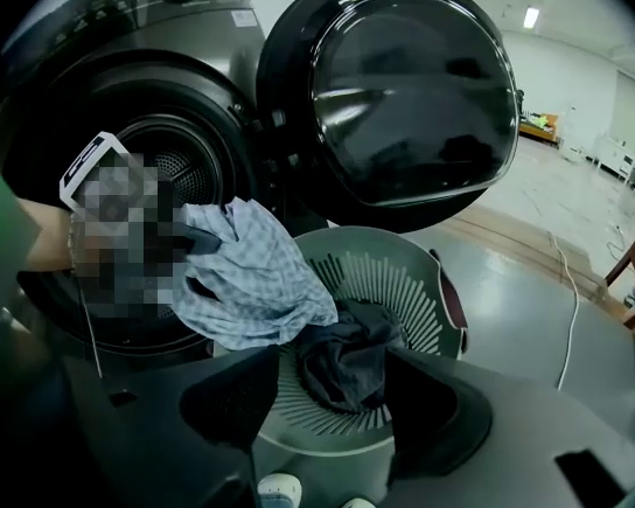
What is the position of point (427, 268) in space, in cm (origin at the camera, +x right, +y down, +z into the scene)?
(16.2, 1.9, 22.9)

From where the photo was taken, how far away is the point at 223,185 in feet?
2.10

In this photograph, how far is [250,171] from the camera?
0.28 meters

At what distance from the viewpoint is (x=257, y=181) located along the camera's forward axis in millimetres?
296

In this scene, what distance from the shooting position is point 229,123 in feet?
0.73

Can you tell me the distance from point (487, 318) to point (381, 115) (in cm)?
54.3

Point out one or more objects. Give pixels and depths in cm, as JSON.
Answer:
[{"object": "basket", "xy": [407, 284], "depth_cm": 29.6}, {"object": "dark garment", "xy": [346, 359], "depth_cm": 31.5}]

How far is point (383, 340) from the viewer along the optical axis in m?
0.30

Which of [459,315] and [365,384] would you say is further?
[365,384]

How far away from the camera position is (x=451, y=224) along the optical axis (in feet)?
2.44

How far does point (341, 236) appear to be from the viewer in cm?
33.3

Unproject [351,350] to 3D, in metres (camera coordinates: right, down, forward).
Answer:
(0.068, 0.197, 0.322)

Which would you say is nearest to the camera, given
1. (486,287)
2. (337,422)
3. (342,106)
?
(342,106)

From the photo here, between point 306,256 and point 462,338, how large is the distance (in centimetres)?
30.3

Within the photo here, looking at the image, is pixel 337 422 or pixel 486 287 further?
pixel 486 287

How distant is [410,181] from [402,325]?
312mm

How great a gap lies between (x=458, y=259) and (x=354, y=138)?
1.812 ft

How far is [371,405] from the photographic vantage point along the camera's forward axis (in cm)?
26.4
